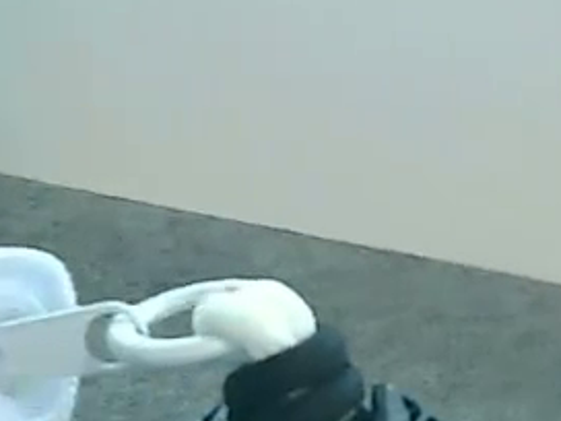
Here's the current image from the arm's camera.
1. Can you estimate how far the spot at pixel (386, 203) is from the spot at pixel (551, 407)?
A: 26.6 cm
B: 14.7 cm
B
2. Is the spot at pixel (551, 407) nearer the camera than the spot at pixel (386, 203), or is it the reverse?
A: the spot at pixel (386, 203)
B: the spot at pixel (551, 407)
B
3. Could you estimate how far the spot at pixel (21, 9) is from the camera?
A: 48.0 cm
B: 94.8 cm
A
